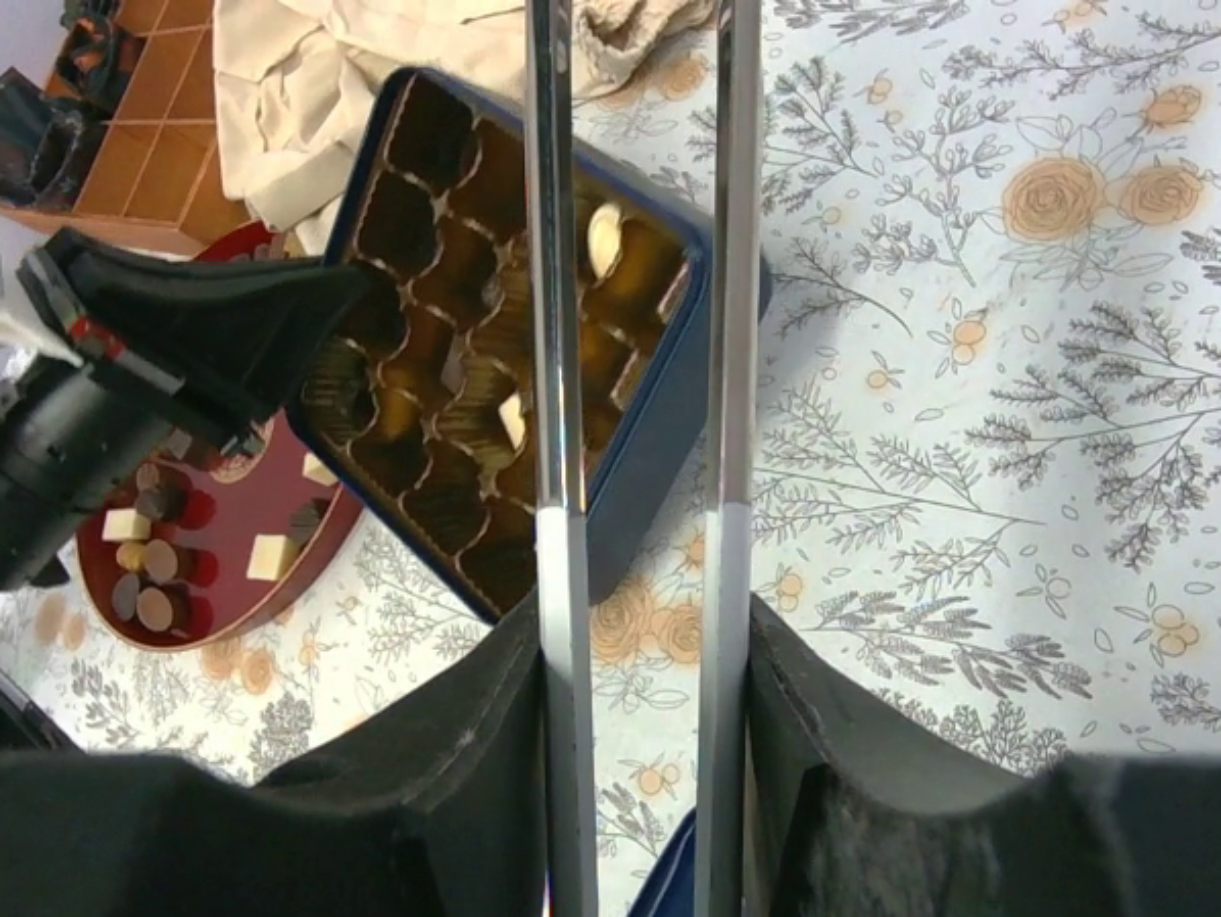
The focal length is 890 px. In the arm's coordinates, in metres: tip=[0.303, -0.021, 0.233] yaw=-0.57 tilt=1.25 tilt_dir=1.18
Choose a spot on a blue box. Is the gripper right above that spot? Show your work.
Blue box: pixel (664, 413)
Spot straight below the gripper: (935, 713)
Gap right in the picture ≈ -0.078 m
Gap up in the picture ≈ 0.113 m
Picture right, in the arm's axes = (cos(yaw), sin(yaw)) = (cos(-0.57), sin(-0.57)) = (0.842, -0.540)
Picture up, in the arm's axes = (-sin(yaw), cos(yaw)) = (0.540, 0.842)
Move = gap right × picture right + gap up × picture up = -0.078 × (0.842, -0.540) + 0.113 × (0.540, 0.842) = (-0.005, 0.137) m
New position = tip + move = (0.303, -0.021) + (-0.005, 0.137) = (0.298, 0.116) m
Length of the move = √((-0.005)² + 0.137²) = 0.137 m
Lined up (within 0.02 m)? 0.137 ≥ 0.02, so no
